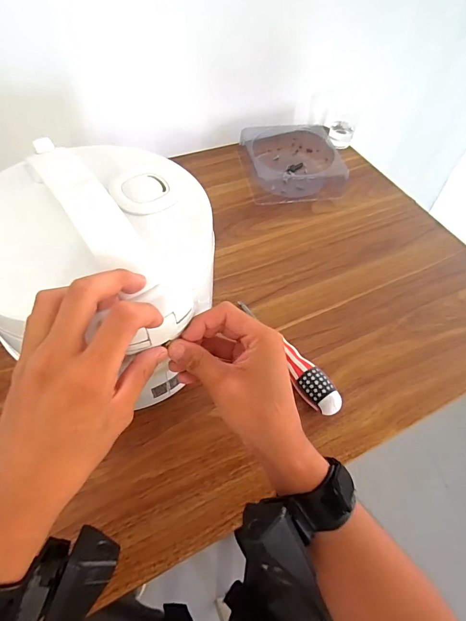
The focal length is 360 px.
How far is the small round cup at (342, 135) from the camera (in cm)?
77.8
